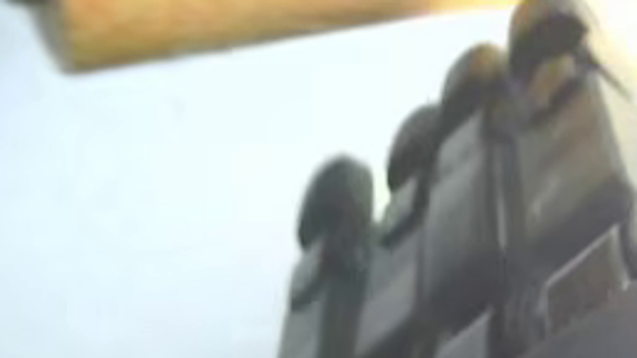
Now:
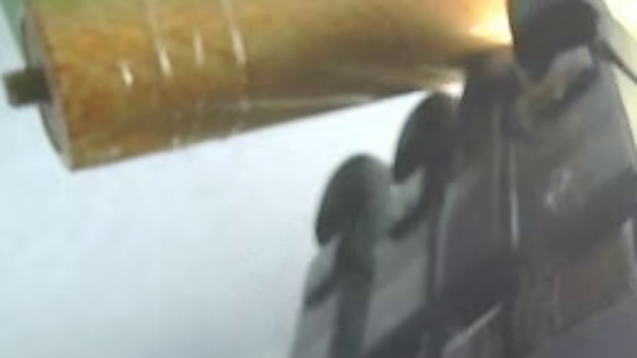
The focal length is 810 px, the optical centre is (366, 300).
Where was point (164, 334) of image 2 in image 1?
[161, 307]
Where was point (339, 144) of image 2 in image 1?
[341, 108]
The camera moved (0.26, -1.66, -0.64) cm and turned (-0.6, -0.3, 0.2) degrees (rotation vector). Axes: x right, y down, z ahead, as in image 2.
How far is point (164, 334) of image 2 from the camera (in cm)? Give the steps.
In image 1: (161, 307)
Lens distortion: small
Without the rotation = (161, 307) rotated by (0.6, 0.3, -0.2) degrees = (166, 299)
Disparity in y = 299 - 334 = -35 px
Pixels from centre = 299 - 300 = -1 px
Depth = (focal length * move down - pixels from centre * move ahead) / disparity = (810 * (-1.66) - (-1) * (-0.64)) / (-35) = (-1344.6 - 0.64) / (-35) = -1345.24 / (-35) = 38.4 cm
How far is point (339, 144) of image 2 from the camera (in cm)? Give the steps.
In image 1: (341, 108)
Lens distortion: small
Without the rotation = (341, 108) rotated by (0.6, 0.3, -0.2) degrees = (344, 99)
Disparity in y = 99 - 144 = -45 px
Pixels from centre = 99 - 300 = -201 px
Depth = (focal length * move down - pixels from centre * move ahead) / disparity = (810 * (-1.66) - (-201) * (-0.64)) / (-45) = (-1344.6 - 128.64) / (-45) = -1473.24 / (-45) = 32.7 cm
